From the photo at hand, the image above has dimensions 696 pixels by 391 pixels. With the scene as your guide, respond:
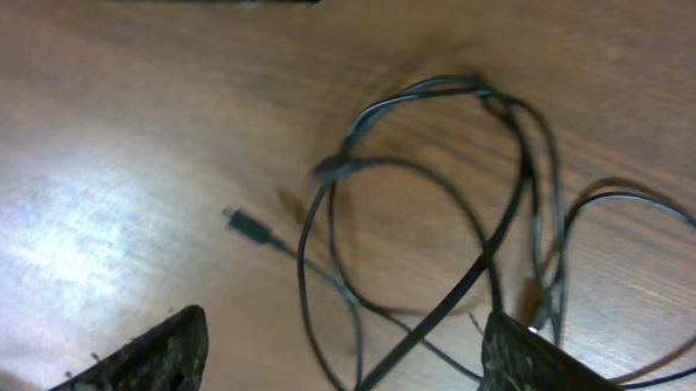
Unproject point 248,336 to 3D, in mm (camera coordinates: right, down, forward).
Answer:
(-67, 96, 259)

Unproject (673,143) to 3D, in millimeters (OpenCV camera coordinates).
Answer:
(167, -27, 193)

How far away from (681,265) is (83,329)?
0.390 metres

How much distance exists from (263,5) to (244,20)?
1.4 centimetres

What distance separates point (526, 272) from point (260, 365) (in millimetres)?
184

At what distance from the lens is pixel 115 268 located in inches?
10.55

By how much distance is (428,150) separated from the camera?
0.215 meters

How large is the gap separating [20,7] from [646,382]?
0.448m

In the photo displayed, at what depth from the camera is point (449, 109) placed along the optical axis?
0.686ft

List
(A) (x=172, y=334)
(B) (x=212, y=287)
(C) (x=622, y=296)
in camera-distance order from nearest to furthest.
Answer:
(A) (x=172, y=334)
(C) (x=622, y=296)
(B) (x=212, y=287)

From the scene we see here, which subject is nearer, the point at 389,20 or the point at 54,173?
the point at 389,20

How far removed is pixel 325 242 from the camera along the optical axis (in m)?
0.237

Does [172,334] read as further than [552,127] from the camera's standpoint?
No

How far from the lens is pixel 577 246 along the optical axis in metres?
0.211

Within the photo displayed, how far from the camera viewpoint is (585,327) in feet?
0.718

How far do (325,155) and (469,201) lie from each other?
88 mm

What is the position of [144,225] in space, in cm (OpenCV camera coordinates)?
(-13.8, 2.0, 25.7)

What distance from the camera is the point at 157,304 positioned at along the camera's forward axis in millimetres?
268

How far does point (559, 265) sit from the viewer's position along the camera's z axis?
0.705 ft

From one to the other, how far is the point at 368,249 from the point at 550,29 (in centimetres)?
15.5

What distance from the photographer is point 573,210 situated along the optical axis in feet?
0.682

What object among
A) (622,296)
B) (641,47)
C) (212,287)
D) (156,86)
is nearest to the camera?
(641,47)

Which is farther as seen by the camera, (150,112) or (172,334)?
(150,112)
